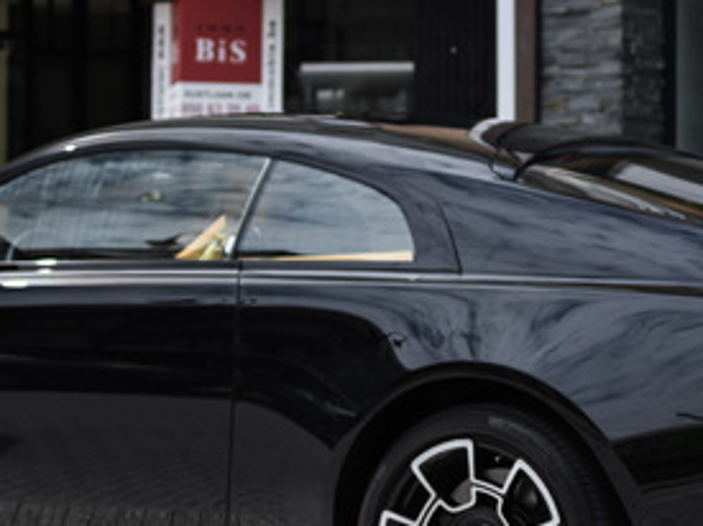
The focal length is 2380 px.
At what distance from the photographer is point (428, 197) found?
6.35 m

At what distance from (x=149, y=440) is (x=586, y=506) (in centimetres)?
133

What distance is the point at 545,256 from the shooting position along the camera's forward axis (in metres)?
6.09

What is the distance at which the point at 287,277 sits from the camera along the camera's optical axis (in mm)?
6404

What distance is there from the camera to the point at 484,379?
6001mm

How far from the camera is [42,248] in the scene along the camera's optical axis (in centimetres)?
697

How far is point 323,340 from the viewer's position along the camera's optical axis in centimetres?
624

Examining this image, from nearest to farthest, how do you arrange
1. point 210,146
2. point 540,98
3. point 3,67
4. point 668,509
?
point 668,509 → point 210,146 → point 540,98 → point 3,67

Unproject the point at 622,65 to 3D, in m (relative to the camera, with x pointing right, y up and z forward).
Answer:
(1.45, 1.06, 12.82)

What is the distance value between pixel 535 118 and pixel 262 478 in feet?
22.6

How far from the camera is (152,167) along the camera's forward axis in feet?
22.5

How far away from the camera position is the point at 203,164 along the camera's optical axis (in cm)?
677

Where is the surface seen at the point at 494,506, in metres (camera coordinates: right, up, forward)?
(0.36, -0.61, 5.94)

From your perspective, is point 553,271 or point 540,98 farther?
point 540,98

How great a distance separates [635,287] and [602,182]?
50 centimetres

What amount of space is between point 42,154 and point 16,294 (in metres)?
0.50

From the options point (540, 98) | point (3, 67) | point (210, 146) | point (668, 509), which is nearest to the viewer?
point (668, 509)

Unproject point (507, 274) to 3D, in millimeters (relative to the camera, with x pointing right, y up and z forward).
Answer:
(399, -30, 6109)

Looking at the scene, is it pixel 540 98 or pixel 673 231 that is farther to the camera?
pixel 540 98

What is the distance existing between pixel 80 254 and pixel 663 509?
200 cm

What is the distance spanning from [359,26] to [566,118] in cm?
169

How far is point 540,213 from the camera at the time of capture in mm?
6178

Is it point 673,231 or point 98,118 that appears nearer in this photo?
point 673,231
